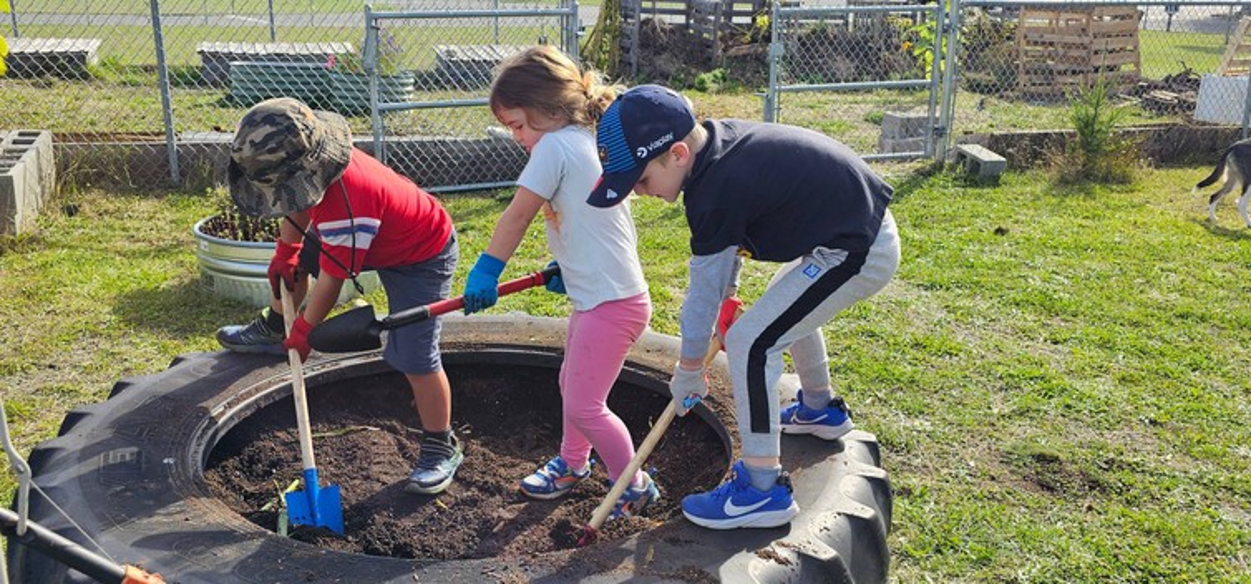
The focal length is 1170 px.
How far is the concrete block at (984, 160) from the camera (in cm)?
886.7
